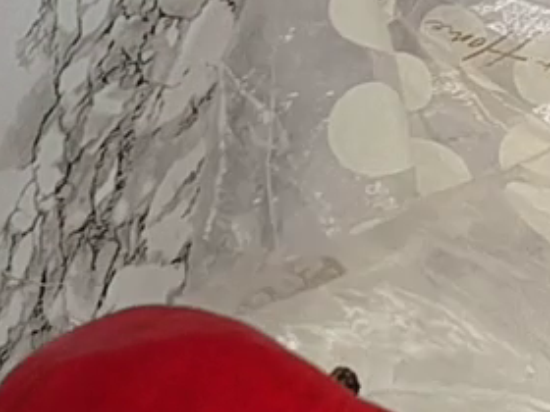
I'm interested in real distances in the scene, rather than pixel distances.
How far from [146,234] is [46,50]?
4.75 inches

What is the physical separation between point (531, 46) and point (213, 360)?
0.914 ft

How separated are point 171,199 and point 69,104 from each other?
7.5cm

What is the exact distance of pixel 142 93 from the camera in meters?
0.300

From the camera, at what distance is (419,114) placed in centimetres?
28.2

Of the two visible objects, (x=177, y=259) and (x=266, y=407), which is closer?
(x=266, y=407)

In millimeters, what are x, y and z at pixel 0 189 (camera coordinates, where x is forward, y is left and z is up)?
(285, 125, 7)

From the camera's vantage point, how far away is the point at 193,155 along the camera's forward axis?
0.929ft

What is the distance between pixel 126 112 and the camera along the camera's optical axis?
29.6 centimetres

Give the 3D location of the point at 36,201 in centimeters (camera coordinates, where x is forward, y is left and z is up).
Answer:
(28.1, 10.6, 0.2)

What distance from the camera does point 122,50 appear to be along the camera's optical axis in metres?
0.312

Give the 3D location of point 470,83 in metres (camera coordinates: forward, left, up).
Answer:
(0.288, -0.089, 0.054)

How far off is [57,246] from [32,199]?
0.028 meters

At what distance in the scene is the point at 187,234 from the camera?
0.268 metres

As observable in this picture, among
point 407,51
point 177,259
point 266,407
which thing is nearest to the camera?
point 266,407

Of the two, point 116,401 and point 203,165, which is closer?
point 116,401

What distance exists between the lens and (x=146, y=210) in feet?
0.900

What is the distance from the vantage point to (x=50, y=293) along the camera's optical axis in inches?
10.31

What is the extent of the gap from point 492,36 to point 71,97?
0.665ft

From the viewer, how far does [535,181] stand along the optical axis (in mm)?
265

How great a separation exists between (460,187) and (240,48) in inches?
4.71

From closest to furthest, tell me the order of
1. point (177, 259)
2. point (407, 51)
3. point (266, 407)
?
1. point (266, 407)
2. point (177, 259)
3. point (407, 51)
